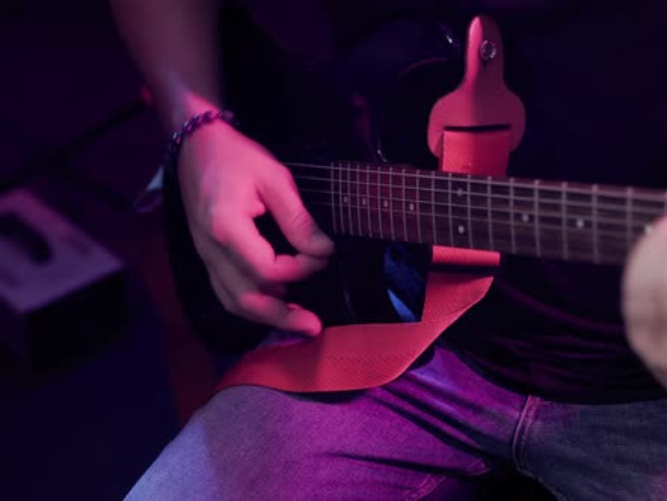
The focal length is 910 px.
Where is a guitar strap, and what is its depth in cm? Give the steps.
Pixel: (445, 269)
Edge pixels: (328, 390), (500, 39)
Apparent size = sqrt((500 - 328)^2 + (390 - 39)^2) = 391 px
Actual size ≈ 26.4 cm
Distance = focal length * actual size / apparent size = 910 * 26.4 / 391 = 61.4 cm
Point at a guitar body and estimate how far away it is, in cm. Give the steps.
Pixel: (328, 132)
Edge pixels: (243, 349), (391, 23)
Apparent size = sqrt((391 - 243)^2 + (349 - 23)^2) = 358 px
Actual size ≈ 26.1 cm
Distance = focal length * actual size / apparent size = 910 * 26.1 / 358 = 66.3 cm
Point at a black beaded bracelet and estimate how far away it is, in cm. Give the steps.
Pixel: (190, 130)
Edge pixels: (160, 165), (230, 110)
Apparent size = sqrt((230 - 160)^2 + (165 - 110)^2) = 89 px
Actual size ≈ 6.7 cm
Distance = focal length * actual size / apparent size = 910 * 6.7 / 89 = 68.5 cm
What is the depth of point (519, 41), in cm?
60.9
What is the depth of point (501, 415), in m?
0.634
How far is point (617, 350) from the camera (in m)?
0.627
